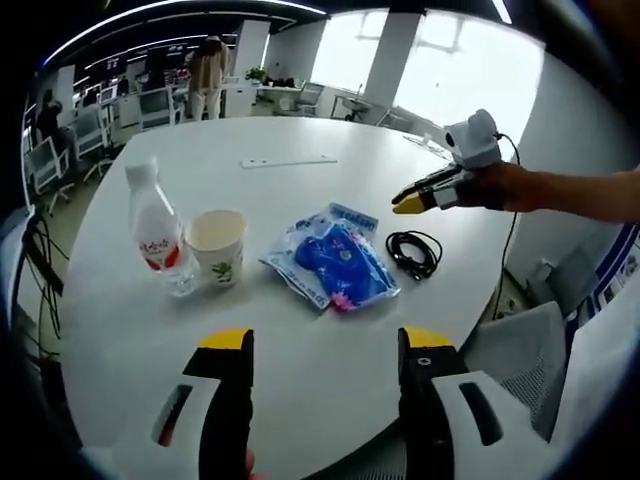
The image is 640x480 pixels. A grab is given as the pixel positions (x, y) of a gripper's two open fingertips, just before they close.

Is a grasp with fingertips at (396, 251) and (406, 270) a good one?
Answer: No

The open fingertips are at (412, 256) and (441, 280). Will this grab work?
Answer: Yes

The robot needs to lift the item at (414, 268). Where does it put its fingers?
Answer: [[400, 274], [417, 258]]

